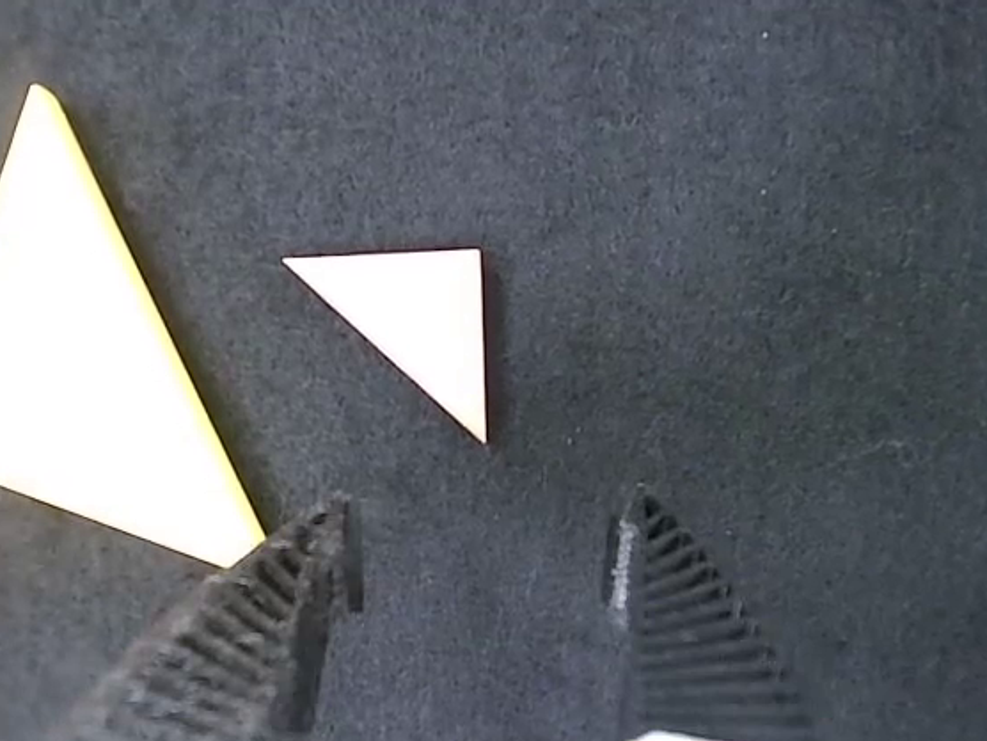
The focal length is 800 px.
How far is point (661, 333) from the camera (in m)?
0.154
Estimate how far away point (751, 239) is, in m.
0.152
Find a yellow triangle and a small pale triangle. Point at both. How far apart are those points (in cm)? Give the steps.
Yellow triangle: at (66, 400), depth ≈ 15.2 cm
Small pale triangle: at (412, 302), depth ≈ 14.9 cm
Offset in the image plane ≈ 6.8 cm
Depth offset = 15.2 − 14.9 = 0.3 cm
Distance = √(offset in the image plane² + depth offset²) = √(6.8² + 0.3²) = 6.8 cm
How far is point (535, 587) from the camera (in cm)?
15.9
